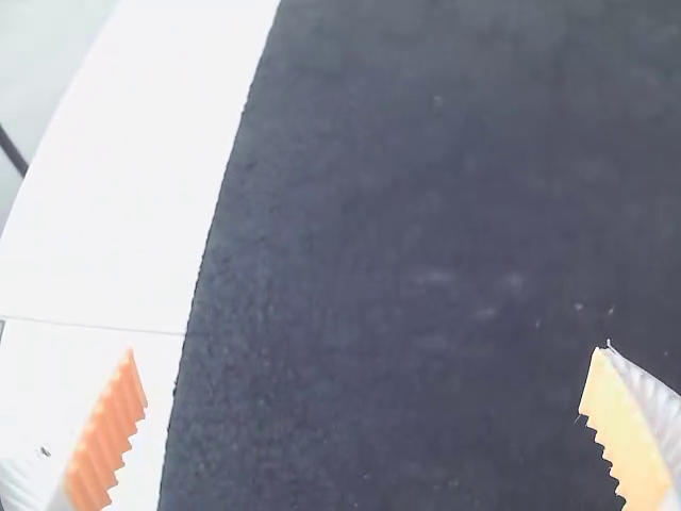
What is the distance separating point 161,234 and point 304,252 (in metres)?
0.138

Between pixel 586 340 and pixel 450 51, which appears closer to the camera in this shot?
pixel 586 340

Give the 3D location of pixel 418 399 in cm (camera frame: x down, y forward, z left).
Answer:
(9.0, 38.6, -3.5)

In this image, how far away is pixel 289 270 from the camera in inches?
17.44

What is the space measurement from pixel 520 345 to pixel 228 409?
21.0 cm

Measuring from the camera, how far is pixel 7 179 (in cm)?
82.8

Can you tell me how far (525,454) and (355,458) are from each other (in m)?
0.112

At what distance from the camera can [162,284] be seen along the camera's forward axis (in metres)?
0.462

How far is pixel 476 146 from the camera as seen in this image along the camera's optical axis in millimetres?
490

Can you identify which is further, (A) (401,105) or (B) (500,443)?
(A) (401,105)

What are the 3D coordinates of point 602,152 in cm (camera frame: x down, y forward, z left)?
(-10.1, 47.9, -21.0)

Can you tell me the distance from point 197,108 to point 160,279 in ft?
0.642

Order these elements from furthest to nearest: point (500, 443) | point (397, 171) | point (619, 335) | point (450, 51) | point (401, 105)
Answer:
point (450, 51) → point (401, 105) → point (397, 171) → point (619, 335) → point (500, 443)

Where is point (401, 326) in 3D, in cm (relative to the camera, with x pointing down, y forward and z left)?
(4.2, 41.3, -2.4)

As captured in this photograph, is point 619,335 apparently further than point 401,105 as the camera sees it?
No

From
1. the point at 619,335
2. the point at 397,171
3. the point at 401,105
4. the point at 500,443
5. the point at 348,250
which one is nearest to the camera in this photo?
the point at 500,443

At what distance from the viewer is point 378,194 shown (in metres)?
0.472

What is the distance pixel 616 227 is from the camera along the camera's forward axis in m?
0.439

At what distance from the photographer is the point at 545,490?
1.134 feet

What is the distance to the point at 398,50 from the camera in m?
0.562

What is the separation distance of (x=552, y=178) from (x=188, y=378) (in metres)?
0.331

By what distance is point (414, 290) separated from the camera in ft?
1.400

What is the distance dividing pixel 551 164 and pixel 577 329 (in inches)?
6.00
